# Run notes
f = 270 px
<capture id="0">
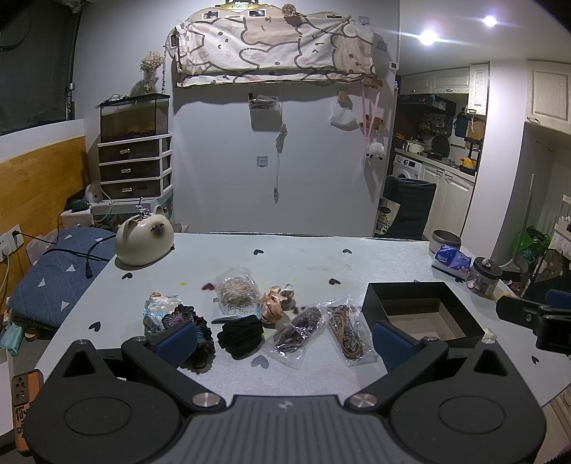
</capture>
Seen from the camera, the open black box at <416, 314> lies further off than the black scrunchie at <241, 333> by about 4.2 inches.
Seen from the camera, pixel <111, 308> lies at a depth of 19.1 inches.
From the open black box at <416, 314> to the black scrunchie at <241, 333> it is 15.1 inches.
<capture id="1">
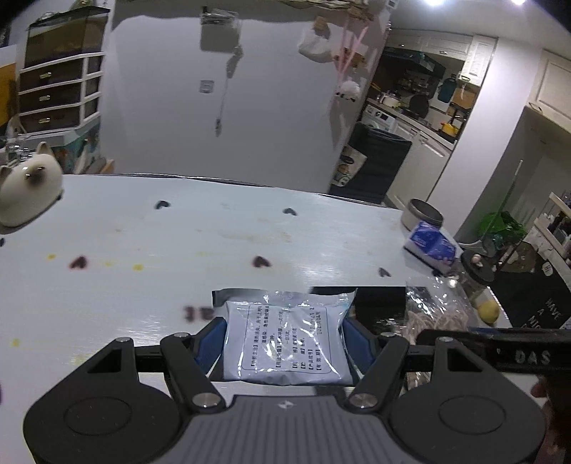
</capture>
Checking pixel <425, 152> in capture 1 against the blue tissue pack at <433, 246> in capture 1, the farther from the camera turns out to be pixel <425, 152> in capture 1.
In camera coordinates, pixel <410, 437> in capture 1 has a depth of 1.7 inches.
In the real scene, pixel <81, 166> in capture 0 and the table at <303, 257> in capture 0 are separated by 53.7 inches, point to point.
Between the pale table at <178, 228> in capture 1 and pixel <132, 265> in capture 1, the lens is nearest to pixel <132, 265> in capture 1.
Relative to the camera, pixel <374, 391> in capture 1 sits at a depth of 2.5 inches.
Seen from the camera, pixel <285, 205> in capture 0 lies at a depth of 56.5 inches.
